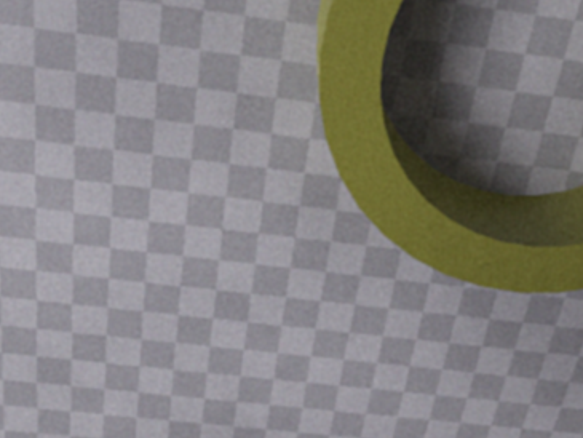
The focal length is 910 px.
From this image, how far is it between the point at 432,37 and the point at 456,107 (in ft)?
0.058

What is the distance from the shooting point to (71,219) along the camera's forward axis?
8.61 inches

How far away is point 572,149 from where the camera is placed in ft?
0.684

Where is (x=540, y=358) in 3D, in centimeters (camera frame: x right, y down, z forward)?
(6.6, 3.7, 23.8)

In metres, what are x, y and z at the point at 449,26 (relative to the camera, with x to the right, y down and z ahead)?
(0.034, -0.042, 0.195)

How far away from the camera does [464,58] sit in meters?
0.198

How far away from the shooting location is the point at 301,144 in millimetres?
209

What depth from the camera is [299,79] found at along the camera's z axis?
20.1 cm

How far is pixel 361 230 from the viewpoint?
22.0cm

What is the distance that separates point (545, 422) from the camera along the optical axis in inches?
9.82

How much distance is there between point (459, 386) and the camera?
0.243m

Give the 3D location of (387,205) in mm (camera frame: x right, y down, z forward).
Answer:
(20, -3, 189)

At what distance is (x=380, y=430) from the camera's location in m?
0.251
